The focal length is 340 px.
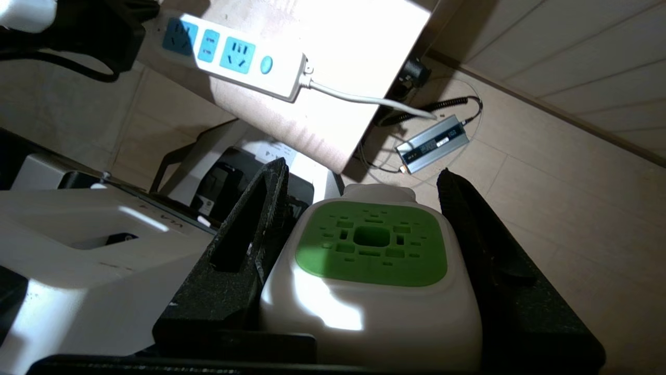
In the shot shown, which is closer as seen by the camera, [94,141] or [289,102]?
[289,102]

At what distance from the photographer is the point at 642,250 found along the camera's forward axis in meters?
1.167

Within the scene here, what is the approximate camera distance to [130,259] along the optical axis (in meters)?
0.286

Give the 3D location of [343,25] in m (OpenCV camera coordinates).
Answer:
(0.010, -0.199, 0.412)

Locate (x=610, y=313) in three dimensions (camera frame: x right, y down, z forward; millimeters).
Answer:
(1015, 466, 1227)

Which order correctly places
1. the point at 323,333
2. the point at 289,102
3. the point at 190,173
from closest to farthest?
the point at 323,333
the point at 289,102
the point at 190,173

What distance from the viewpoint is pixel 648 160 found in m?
1.096

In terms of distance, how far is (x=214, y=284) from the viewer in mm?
74

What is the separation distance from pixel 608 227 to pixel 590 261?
0.133m

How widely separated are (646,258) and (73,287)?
5.232 feet

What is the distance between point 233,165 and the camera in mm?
1012

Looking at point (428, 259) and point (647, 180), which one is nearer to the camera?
point (428, 259)

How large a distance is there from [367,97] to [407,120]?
2.529 feet

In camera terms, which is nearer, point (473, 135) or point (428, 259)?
point (428, 259)

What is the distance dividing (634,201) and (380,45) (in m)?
1.227

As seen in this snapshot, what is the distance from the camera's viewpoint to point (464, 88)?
3.712 feet

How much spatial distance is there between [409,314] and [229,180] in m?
1.017

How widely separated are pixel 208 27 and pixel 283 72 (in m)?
0.096

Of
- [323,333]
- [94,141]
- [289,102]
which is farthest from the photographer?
[94,141]

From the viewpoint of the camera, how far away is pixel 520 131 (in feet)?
3.745

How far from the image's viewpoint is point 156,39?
389 millimetres

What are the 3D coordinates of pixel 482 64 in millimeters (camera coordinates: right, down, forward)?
(441, -368, 1005)

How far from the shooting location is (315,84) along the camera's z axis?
1.330 ft
